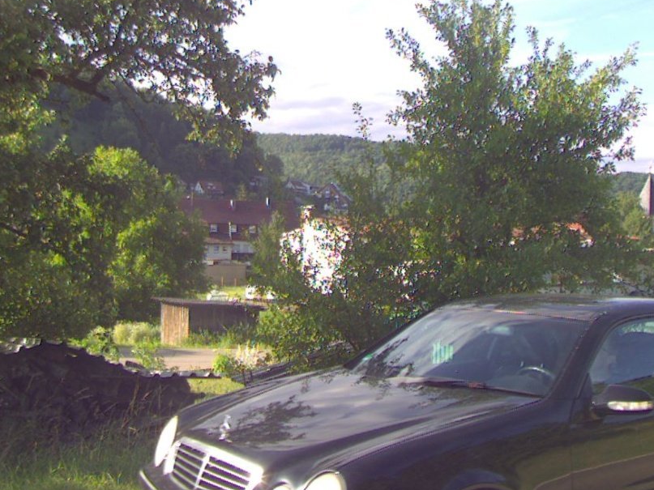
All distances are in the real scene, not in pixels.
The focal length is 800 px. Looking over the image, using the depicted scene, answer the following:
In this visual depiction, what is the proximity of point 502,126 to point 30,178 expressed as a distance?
516cm

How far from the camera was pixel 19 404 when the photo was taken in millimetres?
7353

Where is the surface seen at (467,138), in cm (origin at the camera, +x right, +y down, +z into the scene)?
(167, -122, 993)

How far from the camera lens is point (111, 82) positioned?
32.2 feet

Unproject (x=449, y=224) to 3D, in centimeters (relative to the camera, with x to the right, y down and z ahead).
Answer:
(146, -23, 993)

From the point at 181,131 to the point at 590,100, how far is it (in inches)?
235

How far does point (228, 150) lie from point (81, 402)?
467 centimetres

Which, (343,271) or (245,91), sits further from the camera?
(245,91)

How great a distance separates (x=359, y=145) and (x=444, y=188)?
3.76ft

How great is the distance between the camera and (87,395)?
7951 millimetres

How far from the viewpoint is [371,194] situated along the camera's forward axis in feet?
33.0

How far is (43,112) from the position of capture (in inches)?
496

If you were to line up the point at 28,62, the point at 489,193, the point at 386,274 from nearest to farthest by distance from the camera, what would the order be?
the point at 28,62
the point at 386,274
the point at 489,193

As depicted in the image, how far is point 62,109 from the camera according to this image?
1088 centimetres

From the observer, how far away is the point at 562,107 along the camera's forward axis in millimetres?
9054

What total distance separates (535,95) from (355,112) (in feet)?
9.37

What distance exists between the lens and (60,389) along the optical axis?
783 cm

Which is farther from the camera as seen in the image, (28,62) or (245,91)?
(245,91)

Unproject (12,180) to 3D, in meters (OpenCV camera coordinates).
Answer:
(-2.61, -0.52, 6.41)

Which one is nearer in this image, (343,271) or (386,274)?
(343,271)

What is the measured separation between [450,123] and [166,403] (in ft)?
17.3

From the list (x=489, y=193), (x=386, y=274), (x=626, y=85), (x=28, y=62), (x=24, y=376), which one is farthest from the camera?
(x=489, y=193)

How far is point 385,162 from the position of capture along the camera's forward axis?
9131 mm
